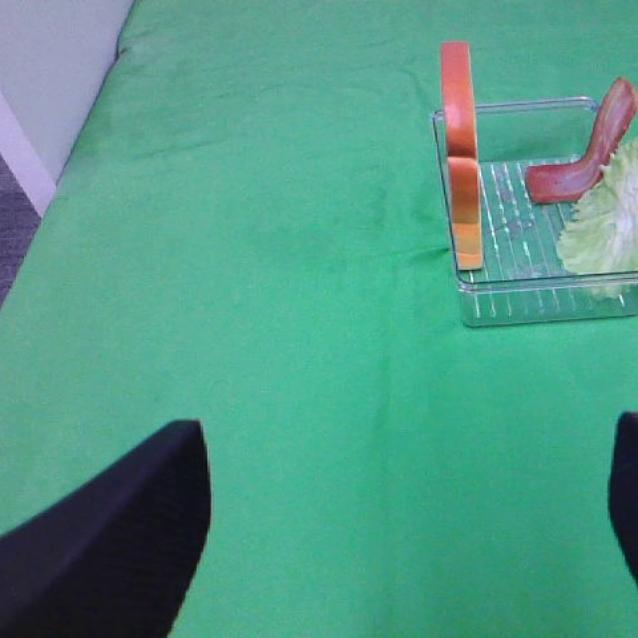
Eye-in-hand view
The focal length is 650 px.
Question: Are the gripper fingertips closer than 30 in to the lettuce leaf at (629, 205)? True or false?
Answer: True.

